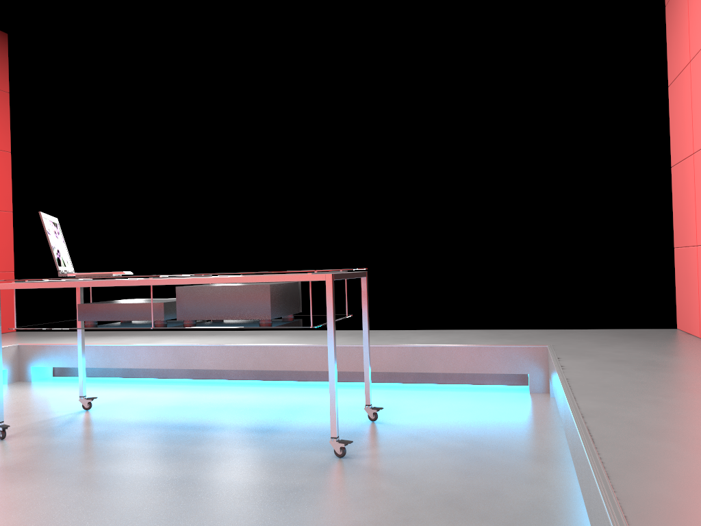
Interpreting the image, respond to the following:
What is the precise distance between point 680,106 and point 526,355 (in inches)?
68.0

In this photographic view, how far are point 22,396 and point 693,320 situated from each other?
3.89 meters

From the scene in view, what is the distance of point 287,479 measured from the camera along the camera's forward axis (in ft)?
6.60

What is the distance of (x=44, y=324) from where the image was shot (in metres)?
2.75

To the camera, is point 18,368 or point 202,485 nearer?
point 202,485

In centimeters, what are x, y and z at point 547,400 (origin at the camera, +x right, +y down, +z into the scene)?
(99, 69, 304)

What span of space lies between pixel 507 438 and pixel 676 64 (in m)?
2.54

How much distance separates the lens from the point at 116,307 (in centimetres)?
265

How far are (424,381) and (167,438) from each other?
5.16ft

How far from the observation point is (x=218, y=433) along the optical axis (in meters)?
2.61

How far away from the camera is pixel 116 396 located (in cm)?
347

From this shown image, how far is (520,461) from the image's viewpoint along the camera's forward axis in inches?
83.5

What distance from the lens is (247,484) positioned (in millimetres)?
1977

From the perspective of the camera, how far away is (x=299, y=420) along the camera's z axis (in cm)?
278

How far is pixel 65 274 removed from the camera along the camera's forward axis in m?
2.59

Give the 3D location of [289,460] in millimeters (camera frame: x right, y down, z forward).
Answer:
(-221, 719, 2211)

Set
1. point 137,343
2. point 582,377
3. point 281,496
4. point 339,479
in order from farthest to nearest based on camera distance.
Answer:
1. point 137,343
2. point 582,377
3. point 339,479
4. point 281,496

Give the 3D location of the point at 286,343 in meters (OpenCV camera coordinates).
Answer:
(-0.39, 0.49, 3.66)

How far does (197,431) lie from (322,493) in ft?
3.22

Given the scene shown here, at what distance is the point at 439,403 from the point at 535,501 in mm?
1277

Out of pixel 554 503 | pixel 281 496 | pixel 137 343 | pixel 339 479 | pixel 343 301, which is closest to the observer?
pixel 554 503

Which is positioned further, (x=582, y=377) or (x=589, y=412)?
(x=582, y=377)

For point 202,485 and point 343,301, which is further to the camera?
point 343,301
